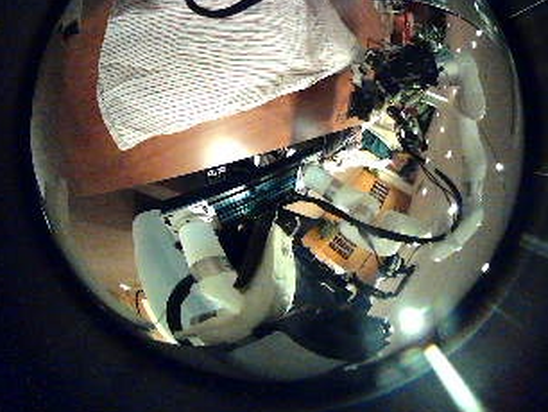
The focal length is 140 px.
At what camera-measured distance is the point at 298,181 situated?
55.2 cm

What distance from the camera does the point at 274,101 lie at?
0.190m

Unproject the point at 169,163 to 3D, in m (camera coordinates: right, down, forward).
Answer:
(-0.161, -0.046, 0.173)

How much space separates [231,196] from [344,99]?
0.474 m

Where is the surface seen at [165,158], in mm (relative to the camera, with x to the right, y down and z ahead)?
(-163, -51, 164)

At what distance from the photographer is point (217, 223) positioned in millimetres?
426

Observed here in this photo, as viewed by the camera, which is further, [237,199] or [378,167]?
[378,167]

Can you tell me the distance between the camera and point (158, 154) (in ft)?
0.503

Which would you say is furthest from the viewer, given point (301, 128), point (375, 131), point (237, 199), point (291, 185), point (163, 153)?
point (375, 131)

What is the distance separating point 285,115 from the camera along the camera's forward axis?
0.229 m

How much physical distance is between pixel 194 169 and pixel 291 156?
0.359m

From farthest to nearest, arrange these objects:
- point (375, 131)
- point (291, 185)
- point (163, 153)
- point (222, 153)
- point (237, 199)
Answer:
point (375, 131) → point (291, 185) → point (237, 199) → point (222, 153) → point (163, 153)

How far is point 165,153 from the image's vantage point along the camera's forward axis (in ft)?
0.518

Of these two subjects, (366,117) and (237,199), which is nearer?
(366,117)

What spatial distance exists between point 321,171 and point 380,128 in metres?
0.937

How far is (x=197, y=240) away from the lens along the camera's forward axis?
317 millimetres

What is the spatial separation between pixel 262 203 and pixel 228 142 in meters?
0.322

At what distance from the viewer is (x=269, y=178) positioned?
1.468 ft

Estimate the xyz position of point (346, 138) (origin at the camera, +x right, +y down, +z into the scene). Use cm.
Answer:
(57.1, -46.3, 87.6)

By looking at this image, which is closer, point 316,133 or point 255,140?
point 255,140

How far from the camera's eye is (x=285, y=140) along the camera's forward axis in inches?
11.12

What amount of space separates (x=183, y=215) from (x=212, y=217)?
0.274 ft

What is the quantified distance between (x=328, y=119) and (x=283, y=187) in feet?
0.970
